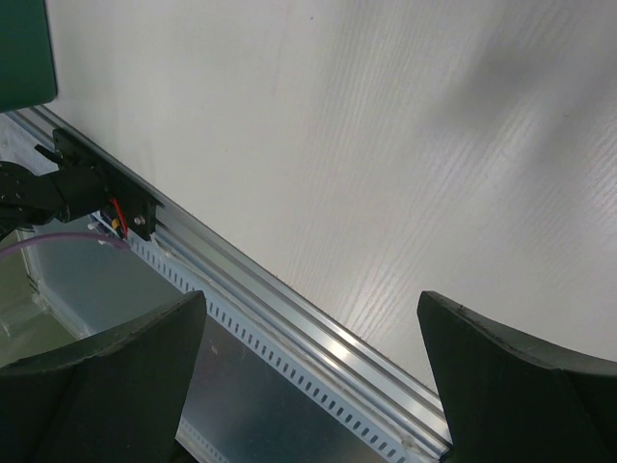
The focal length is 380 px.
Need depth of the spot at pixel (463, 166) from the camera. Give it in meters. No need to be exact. I'd estimate 0.24 m.
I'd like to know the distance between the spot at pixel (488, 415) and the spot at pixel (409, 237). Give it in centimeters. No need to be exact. Estimated: 21 cm.
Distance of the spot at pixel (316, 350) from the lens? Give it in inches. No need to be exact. About 15 in.
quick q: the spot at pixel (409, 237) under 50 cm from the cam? Yes
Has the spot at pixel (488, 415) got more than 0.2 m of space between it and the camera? No
